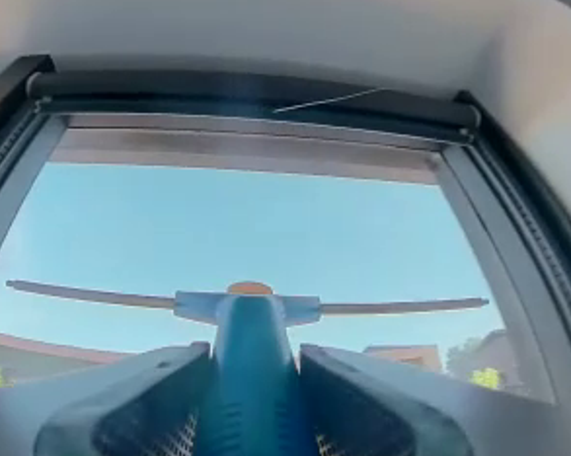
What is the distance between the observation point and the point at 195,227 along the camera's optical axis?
0.519m

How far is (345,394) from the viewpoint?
84 millimetres

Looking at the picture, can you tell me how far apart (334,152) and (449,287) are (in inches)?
13.78

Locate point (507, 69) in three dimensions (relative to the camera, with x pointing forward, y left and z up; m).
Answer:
(0.455, -0.436, 0.292)

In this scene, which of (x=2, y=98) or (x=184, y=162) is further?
(x=184, y=162)

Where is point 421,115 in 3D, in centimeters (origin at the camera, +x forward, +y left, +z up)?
(49.0, -25.0, 19.7)

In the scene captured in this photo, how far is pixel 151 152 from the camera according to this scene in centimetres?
54.6

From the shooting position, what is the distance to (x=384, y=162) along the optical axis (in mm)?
629

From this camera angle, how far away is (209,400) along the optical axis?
0.096 m

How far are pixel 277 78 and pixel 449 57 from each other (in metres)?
0.357

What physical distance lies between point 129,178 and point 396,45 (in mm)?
577

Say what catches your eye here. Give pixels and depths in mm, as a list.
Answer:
- squeegee [250, 310]: 124 mm

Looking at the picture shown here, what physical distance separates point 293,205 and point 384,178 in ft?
0.747

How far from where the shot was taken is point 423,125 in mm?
495

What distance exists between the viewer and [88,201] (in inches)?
19.20

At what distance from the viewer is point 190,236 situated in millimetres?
509

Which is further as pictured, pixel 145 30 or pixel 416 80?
pixel 416 80
